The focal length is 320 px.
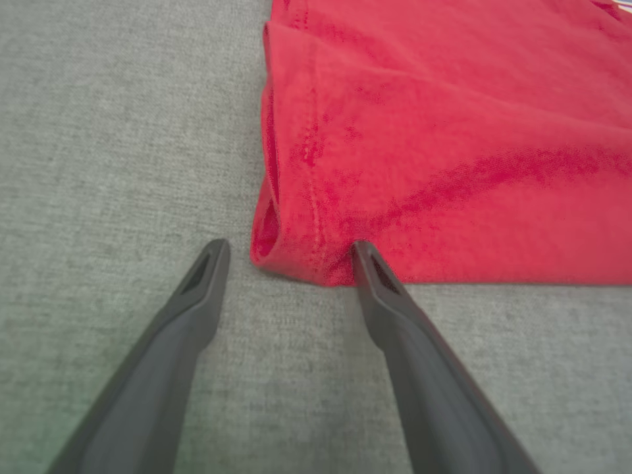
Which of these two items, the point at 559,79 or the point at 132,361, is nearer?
the point at 132,361

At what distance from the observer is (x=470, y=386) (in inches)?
2.44

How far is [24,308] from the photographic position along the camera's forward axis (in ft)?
0.27

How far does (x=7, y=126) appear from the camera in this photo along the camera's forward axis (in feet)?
0.32

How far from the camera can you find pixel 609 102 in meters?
0.17

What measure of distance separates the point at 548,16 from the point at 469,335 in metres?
0.23

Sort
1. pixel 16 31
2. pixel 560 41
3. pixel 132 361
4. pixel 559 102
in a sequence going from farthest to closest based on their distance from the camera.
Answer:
pixel 560 41, pixel 559 102, pixel 16 31, pixel 132 361

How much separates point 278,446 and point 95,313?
6.1 cm

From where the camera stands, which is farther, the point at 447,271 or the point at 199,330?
the point at 447,271

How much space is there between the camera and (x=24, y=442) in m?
0.07

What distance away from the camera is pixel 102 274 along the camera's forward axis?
88 millimetres

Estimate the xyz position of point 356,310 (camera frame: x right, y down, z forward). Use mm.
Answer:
(12, 23, 101)

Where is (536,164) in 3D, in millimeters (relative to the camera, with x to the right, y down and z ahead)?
(86, -29, 128)

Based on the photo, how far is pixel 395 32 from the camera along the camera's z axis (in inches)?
6.18

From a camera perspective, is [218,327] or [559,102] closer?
[218,327]

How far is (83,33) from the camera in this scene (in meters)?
0.12

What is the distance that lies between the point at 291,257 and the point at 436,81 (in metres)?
0.09

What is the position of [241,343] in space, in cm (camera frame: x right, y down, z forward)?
(-2.1, 3.0, 9.1)

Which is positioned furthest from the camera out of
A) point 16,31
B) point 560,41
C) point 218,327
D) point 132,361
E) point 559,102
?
point 560,41

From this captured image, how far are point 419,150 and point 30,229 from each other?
0.13 meters

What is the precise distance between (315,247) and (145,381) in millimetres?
54

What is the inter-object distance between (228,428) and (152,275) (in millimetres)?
47

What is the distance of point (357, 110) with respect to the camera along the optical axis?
0.11 m
